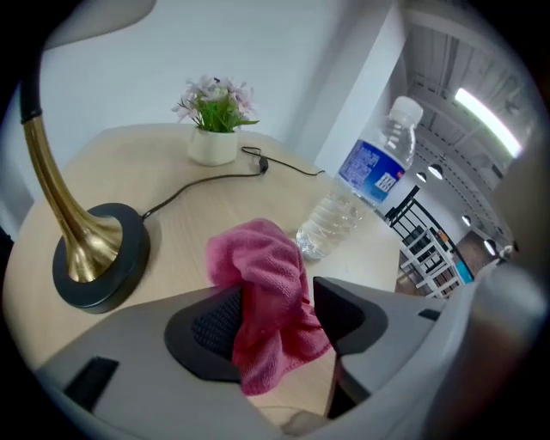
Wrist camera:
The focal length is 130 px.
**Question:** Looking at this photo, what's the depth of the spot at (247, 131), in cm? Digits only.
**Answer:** 71.8

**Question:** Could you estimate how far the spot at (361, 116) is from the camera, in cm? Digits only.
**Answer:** 89.5

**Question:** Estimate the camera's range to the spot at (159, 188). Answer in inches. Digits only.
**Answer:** 6.9

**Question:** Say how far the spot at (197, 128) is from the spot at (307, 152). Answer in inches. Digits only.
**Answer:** 38.6

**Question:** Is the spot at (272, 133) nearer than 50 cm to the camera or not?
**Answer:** Nope

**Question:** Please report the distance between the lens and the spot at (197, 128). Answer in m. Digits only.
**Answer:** 0.223

